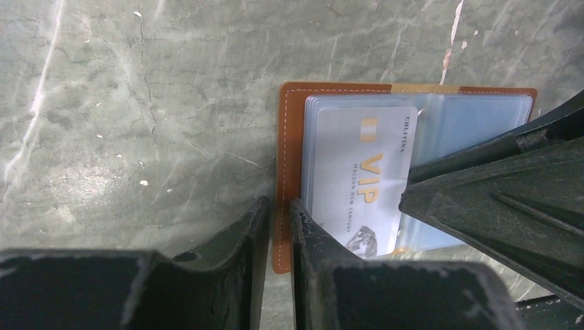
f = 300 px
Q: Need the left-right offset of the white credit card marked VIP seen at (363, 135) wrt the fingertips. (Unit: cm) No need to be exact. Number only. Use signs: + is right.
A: +4
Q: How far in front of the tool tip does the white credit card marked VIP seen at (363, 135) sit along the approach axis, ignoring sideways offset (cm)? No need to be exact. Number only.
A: 2
